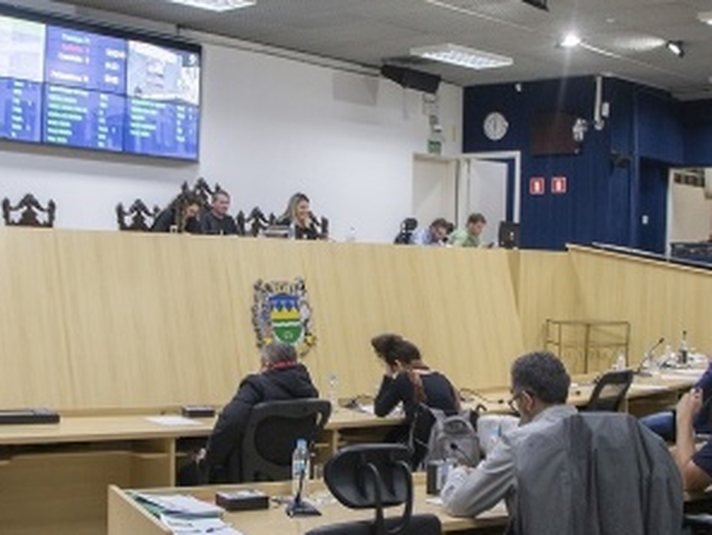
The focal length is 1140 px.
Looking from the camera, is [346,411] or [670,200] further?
[670,200]

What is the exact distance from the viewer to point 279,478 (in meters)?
5.68

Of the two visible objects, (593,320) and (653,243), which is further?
(653,243)

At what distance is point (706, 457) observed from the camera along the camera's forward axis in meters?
4.51

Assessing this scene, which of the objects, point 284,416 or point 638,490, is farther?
point 284,416

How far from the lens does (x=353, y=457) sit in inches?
131

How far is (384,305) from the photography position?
9876 millimetres

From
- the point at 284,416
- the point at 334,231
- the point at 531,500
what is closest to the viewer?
the point at 531,500

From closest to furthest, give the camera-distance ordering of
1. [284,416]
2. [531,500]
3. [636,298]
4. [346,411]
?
[531,500] < [284,416] < [346,411] < [636,298]

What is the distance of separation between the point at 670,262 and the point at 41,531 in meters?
7.94

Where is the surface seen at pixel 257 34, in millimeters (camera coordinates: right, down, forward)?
(-1127, -2665, 12949)

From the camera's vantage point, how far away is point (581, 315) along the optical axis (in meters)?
12.5

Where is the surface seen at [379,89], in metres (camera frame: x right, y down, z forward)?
(0.32, -2.35, 15.03)

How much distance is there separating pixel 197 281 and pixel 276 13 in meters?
4.02

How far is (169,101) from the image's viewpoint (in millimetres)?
12190

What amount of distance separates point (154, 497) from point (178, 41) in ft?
28.7

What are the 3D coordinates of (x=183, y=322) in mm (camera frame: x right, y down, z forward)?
(-1318, 420, 8669)

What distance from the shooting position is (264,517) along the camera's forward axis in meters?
4.13

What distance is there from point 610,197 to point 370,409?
9312 mm

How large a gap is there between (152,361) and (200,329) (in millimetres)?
493

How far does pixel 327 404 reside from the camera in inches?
223

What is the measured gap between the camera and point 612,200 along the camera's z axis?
51.3 ft

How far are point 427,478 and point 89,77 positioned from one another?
7.89m
